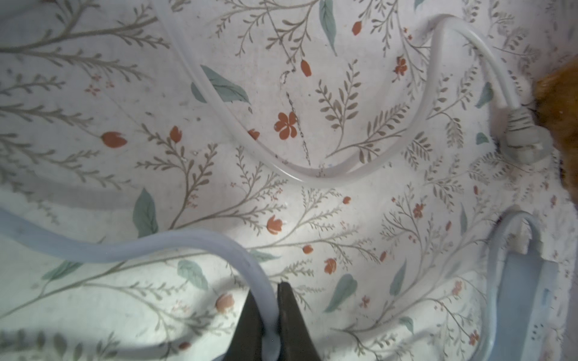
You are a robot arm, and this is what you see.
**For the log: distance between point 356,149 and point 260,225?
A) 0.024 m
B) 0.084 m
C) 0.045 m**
B) 0.084 m

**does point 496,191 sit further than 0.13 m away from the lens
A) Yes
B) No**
A) Yes

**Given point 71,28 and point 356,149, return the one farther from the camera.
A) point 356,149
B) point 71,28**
A) point 356,149

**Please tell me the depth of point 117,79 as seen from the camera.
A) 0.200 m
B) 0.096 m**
B) 0.096 m

